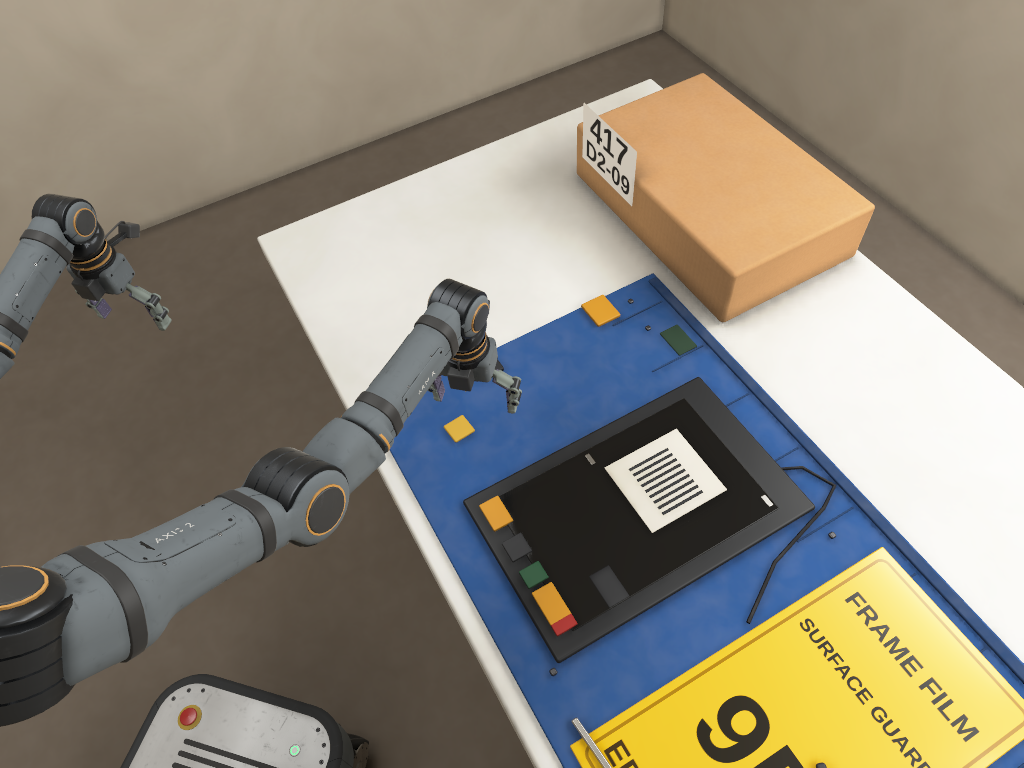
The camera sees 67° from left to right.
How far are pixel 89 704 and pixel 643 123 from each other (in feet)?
5.917

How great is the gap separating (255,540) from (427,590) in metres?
1.209

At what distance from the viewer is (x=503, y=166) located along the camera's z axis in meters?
1.688

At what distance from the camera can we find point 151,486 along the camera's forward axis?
2127 mm

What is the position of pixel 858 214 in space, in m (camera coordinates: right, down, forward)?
(0.614, -0.300, 1.360)

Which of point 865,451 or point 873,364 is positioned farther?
point 873,364

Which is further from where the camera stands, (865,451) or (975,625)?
(865,451)

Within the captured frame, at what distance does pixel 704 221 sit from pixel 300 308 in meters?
0.773

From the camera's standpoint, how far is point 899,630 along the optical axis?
1056mm

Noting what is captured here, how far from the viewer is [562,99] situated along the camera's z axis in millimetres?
3040

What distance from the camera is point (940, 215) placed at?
2.439 metres

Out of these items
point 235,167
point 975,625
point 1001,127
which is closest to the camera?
point 975,625

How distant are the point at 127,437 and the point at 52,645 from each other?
1.810m

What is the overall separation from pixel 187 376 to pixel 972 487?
2067 mm

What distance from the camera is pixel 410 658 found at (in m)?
1.814

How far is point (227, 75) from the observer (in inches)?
98.55

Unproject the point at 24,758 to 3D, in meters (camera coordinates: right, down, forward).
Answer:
(-1.102, 0.847, 1.735)

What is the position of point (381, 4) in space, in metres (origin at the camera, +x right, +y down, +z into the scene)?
(-0.441, -1.282, 2.592)

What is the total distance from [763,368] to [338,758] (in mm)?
1080

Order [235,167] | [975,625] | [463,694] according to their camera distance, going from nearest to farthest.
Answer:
[975,625] < [463,694] < [235,167]

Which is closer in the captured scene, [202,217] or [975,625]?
[975,625]

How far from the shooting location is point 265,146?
274.9 centimetres

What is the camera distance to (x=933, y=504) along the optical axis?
1171 millimetres
